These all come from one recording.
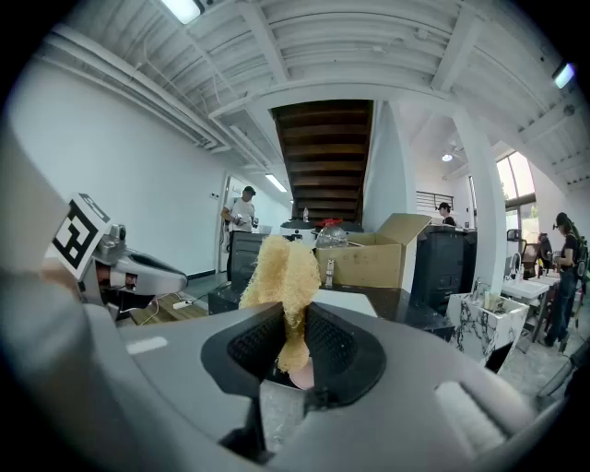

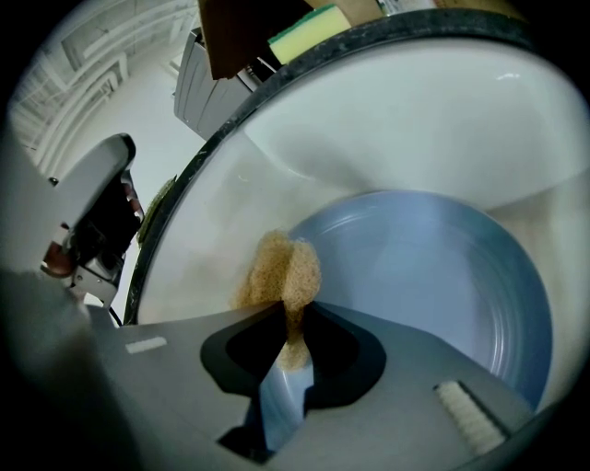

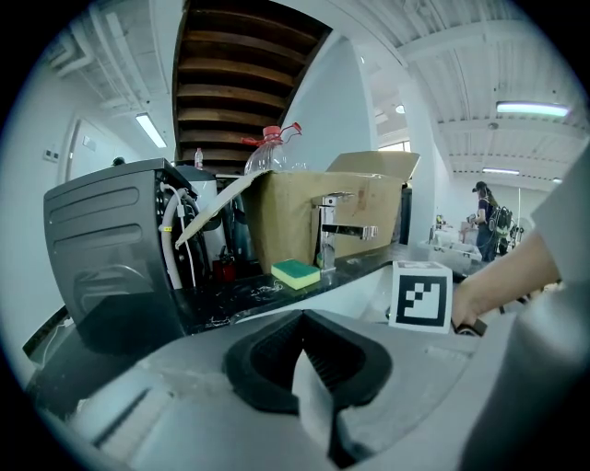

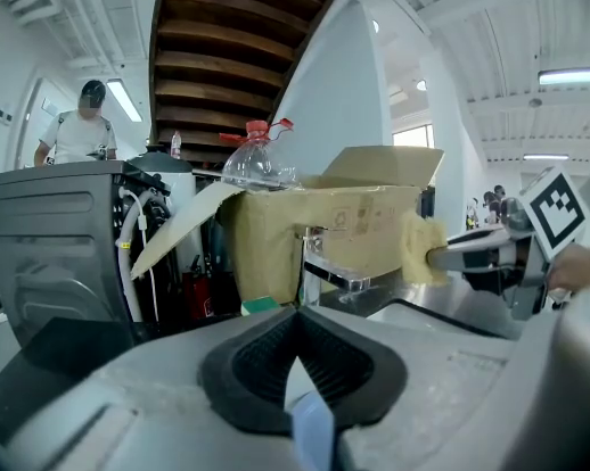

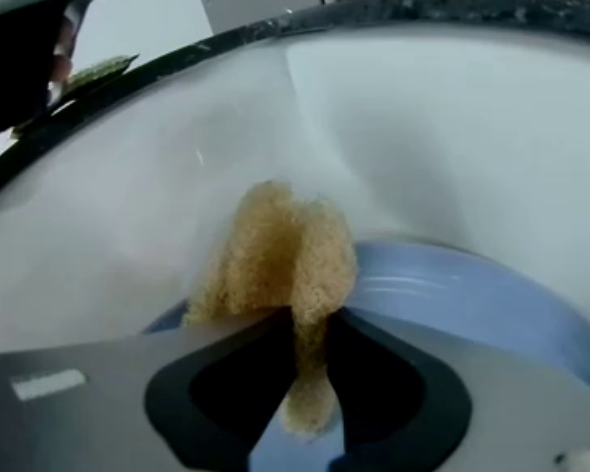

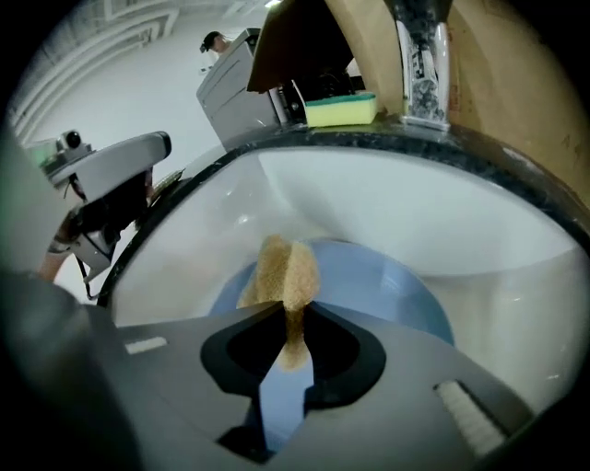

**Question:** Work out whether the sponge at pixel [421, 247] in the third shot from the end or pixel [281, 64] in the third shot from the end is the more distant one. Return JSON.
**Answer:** {"estimate": "pixel [281, 64] in the third shot from the end"}

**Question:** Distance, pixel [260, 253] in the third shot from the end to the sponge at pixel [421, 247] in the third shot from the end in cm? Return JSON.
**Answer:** {"estimate_cm": 26}

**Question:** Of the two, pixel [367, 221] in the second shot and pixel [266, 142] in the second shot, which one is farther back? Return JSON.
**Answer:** {"estimate": "pixel [266, 142] in the second shot"}

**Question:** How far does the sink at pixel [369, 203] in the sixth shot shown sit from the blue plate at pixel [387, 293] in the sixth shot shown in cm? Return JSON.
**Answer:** {"estimate_cm": 11}

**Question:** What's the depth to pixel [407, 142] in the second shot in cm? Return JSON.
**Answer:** {"estimate_cm": 8}

